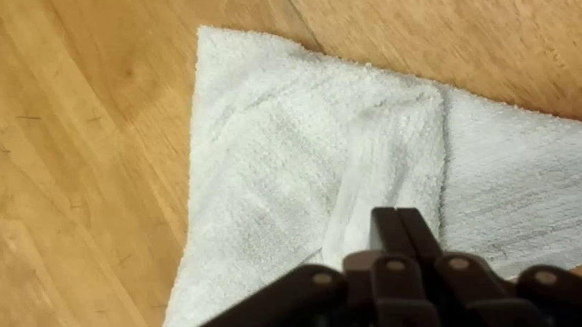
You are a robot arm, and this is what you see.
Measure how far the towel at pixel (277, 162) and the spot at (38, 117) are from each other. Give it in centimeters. Straight line: 20.3 centimeters.
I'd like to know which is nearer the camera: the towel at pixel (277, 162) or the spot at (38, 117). Pretty sure it's the towel at pixel (277, 162).
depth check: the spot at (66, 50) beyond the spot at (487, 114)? yes
